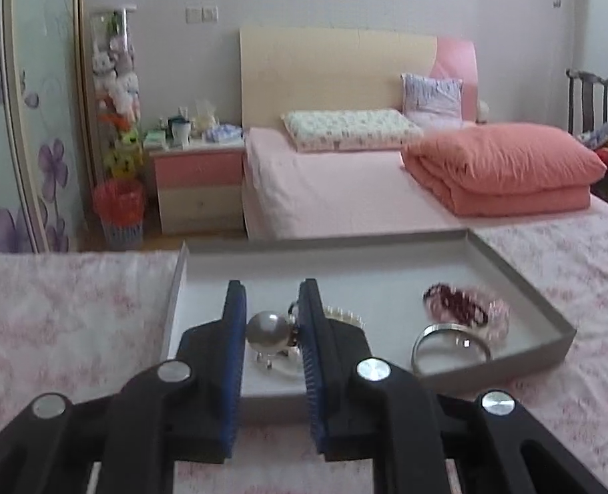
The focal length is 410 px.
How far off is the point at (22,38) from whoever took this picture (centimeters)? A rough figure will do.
The point at (22,38) sits about 112 cm away.
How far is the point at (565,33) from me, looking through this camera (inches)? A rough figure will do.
About 94 in from the camera.
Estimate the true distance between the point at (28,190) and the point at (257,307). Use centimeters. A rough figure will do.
It's about 136 cm.
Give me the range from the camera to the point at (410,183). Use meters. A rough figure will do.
About 1.54 m.
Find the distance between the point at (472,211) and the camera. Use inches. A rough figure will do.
Its depth is about 51 in.
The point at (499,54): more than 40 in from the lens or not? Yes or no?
yes
